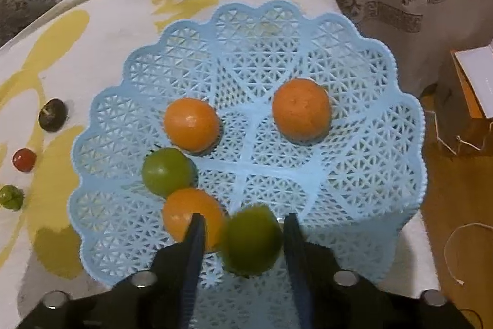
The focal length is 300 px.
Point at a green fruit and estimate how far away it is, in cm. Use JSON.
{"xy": [167, 170], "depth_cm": 18.7}
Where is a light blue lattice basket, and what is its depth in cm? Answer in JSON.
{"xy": [354, 188], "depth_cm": 16.3}
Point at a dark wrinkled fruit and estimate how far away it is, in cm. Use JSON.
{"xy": [54, 111], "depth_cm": 28.4}
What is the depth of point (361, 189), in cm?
15.9
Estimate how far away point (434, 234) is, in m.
0.720
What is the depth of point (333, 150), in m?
0.186
